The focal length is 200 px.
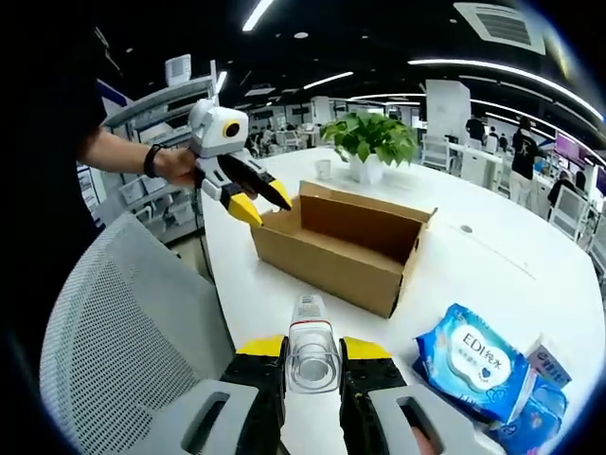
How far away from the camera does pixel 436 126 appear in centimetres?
393.7

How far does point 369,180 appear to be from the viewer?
29.83 inches

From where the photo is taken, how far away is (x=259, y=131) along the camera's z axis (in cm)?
529.5

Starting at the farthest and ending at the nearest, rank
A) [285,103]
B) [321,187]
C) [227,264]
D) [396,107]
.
1. [285,103]
2. [396,107]
3. [321,187]
4. [227,264]

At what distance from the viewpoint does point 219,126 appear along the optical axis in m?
0.202

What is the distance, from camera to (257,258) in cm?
42.6

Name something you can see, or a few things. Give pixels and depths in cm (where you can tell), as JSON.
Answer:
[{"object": "leafy green plant", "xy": [369, 140], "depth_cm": 62.9}, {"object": "brown cardboard shoe box", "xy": [333, 248]}, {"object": "bottle", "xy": [311, 347], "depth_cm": 9.4}]

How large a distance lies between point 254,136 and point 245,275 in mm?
5899

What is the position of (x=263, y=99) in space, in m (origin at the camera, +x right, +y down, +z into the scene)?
(-1.488, -4.424, 4.852)

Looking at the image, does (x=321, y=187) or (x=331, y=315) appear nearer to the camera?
(x=331, y=315)

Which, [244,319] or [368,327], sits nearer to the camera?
[368,327]

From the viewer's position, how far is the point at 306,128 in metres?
5.313

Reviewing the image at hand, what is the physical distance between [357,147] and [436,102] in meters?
5.470

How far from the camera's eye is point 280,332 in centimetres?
26.8

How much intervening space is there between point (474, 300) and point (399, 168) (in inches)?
36.01

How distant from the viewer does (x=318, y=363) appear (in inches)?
3.32

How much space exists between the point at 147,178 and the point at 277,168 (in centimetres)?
162.3

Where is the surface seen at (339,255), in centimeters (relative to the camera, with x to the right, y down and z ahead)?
(3.6, 1.6, 26.4)
